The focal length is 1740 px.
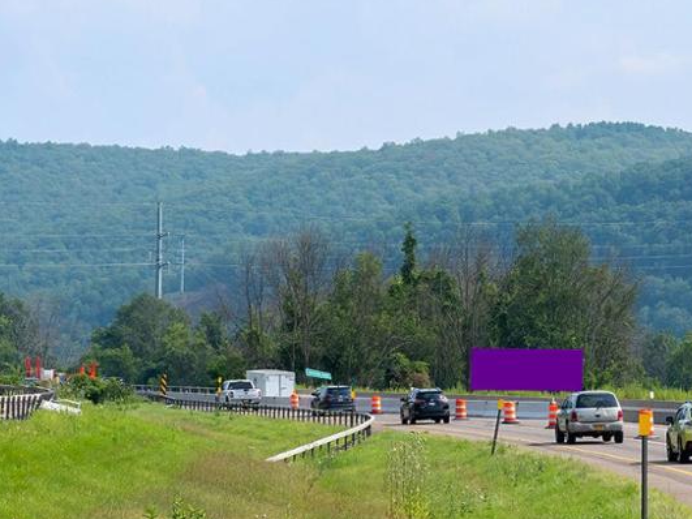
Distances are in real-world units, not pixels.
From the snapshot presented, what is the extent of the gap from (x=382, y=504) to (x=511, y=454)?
1129cm

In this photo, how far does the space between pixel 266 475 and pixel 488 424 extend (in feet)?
123

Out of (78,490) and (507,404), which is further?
(507,404)

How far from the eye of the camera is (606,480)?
31.8 metres

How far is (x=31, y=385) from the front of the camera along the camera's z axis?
7704 centimetres

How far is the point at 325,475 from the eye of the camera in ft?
139

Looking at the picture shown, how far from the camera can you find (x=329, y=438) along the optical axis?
47.4 meters

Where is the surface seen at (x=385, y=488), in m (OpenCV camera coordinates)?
(0.78, 4.55, 34.57)

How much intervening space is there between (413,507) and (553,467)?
7.91 m

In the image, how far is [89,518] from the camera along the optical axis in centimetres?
2594

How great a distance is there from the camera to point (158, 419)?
2598 inches

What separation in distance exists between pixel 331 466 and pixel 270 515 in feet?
55.3

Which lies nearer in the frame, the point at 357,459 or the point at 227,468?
the point at 227,468

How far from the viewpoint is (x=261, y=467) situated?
3964 centimetres

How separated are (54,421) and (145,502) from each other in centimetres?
1092

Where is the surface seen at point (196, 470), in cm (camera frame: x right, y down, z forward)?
(-318, 447, 3679)

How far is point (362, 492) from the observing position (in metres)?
35.7

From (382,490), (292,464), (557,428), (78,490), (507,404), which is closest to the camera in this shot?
(78,490)

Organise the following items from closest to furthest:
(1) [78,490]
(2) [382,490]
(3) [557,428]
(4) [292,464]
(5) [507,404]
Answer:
(1) [78,490], (2) [382,490], (4) [292,464], (3) [557,428], (5) [507,404]

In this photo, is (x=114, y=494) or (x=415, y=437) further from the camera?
(x=415, y=437)

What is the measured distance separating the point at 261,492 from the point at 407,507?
18.0 ft

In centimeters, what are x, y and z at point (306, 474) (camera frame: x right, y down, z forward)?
(-93, 513, 4150)

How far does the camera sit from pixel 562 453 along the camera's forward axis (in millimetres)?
45441
